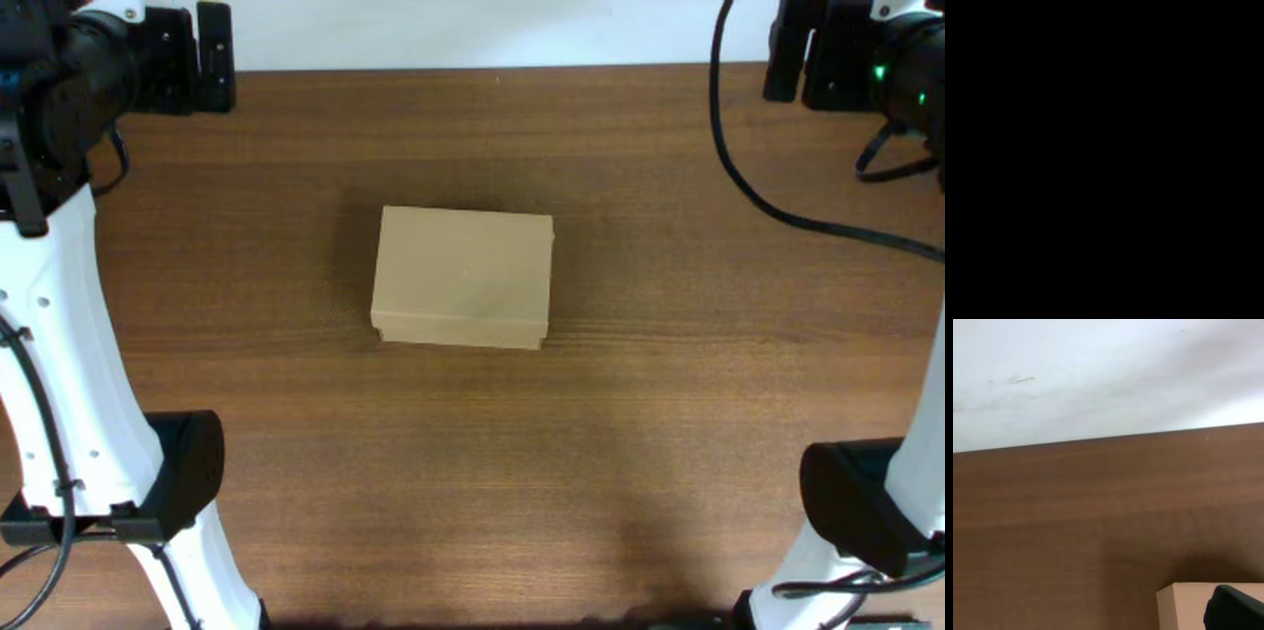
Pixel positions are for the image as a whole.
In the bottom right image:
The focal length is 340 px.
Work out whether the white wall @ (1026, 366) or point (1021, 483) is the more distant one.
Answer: Point (1021, 483).
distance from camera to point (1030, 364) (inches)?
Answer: That's 17.5 inches.
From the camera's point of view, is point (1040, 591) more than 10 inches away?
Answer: yes
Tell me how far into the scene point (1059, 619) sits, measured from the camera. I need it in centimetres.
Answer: It's roughly 48.9 centimetres from the lens.
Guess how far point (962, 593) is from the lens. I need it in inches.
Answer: 19.3 inches.
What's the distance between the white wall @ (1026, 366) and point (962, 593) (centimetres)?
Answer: Close to 35.2 centimetres.
